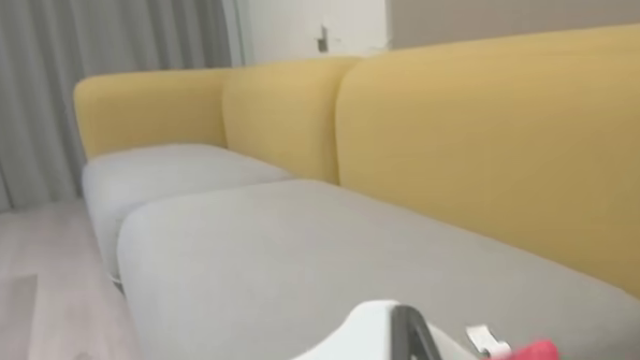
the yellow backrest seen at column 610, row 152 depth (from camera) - 0.70 metres
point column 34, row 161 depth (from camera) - 3.13 metres
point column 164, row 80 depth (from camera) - 2.55 metres
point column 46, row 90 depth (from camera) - 3.12 metres
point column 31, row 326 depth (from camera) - 1.50 metres
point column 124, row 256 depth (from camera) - 1.15 metres
